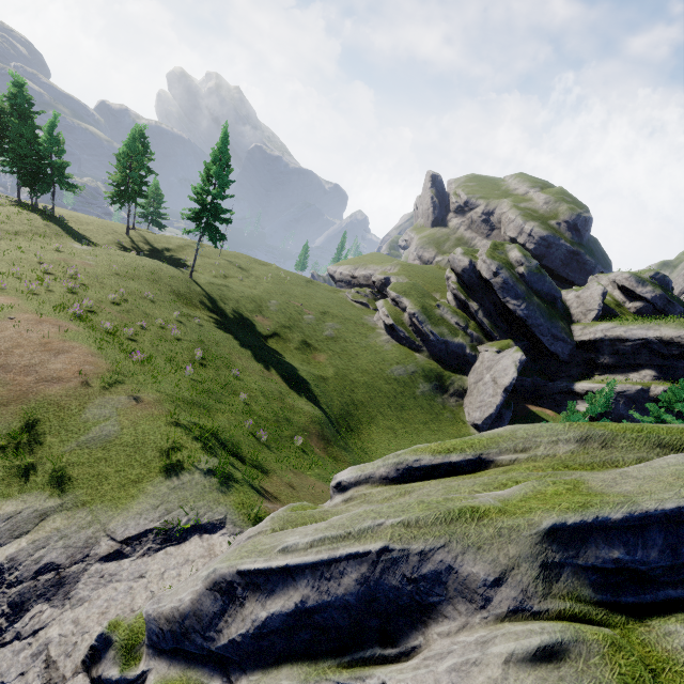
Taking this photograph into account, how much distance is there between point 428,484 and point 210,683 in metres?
4.81

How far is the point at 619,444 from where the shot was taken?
5793 mm

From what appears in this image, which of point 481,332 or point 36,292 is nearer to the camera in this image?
point 36,292

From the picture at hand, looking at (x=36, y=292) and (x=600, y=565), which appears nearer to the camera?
(x=600, y=565)

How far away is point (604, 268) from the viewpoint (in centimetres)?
6219

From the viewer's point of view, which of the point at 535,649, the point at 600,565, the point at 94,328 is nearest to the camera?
the point at 535,649

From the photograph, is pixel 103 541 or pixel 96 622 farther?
pixel 103 541

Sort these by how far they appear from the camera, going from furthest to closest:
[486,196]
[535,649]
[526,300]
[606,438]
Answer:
[486,196], [526,300], [606,438], [535,649]

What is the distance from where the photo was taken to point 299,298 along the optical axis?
4634 centimetres

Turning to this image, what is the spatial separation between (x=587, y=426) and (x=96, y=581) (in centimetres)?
1185

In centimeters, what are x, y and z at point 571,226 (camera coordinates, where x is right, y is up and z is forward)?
(3995, 2021, 5959)

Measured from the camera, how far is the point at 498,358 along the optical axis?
122ft

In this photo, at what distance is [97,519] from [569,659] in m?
11.7

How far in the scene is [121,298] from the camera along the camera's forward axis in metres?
25.9

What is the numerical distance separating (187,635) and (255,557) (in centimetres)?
197

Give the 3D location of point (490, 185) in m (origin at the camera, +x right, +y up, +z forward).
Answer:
(32.27, 34.14, 74.56)

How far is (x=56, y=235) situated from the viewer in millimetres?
32219

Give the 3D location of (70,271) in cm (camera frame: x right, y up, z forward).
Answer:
(-2039, 525, 2564)

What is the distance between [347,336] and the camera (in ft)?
137

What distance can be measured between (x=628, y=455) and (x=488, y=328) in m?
39.2

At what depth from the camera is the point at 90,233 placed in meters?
42.2

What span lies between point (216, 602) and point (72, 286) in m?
25.3

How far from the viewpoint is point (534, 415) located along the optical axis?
3631 cm
